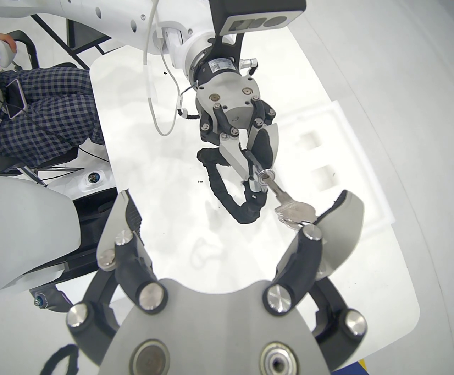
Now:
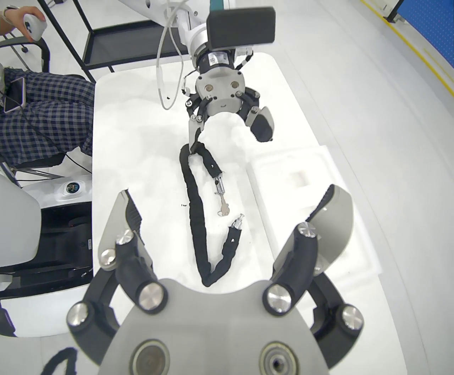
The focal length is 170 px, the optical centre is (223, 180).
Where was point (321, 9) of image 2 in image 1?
out of view
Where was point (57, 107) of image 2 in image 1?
[58, 102]
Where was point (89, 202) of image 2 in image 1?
[113, 188]
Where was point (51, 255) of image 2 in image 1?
[91, 238]
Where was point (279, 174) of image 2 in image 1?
[289, 138]
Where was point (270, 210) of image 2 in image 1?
[283, 175]
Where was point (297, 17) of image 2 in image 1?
out of view
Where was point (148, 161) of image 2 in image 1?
[159, 143]
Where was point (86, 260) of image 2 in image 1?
hidden
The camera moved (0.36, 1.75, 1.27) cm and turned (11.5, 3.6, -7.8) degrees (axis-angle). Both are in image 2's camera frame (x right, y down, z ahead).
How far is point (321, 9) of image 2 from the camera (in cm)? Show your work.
In image 1: out of view, so can't triangulate
Depth ~ 197.3 cm
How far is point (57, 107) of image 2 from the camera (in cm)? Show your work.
In image 1: (58, 102)
Lens distortion: too large to triangulate
Depth ~ 53.9 cm
